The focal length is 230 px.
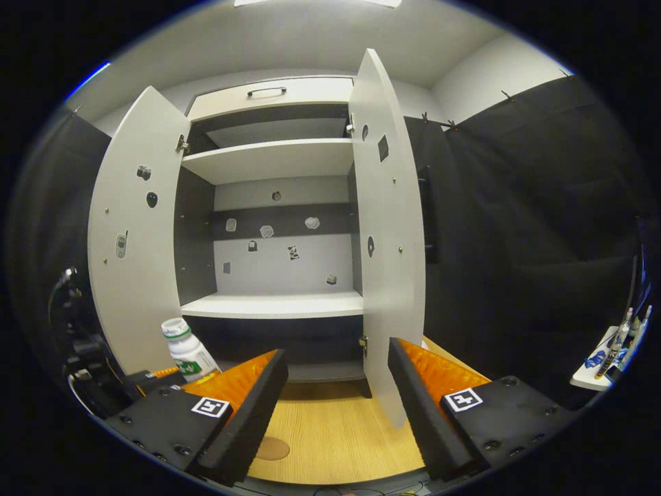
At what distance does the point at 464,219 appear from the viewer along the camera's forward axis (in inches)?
40.30

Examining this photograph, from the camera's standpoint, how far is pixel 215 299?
2.125 feet

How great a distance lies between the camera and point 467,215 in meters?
1.034

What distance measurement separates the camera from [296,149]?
536mm

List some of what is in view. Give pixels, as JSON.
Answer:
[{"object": "bottle", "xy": [188, 351]}]

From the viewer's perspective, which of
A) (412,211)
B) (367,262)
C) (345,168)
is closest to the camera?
(412,211)

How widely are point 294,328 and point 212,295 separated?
35.3 cm

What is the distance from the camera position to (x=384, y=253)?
35.0cm

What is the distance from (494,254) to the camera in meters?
0.899

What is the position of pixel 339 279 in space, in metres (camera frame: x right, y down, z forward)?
(0.035, 0.135, 0.828)

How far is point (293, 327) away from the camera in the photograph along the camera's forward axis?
817 mm

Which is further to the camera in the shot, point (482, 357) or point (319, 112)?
point (482, 357)

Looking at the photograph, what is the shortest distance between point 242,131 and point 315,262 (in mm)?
614

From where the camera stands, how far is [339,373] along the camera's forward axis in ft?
1.786

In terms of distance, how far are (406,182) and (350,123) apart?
417mm

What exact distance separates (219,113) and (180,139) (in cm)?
14.7

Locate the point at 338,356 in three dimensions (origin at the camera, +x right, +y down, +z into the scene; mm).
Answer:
(27, 407, 649)

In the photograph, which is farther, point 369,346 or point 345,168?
point 345,168
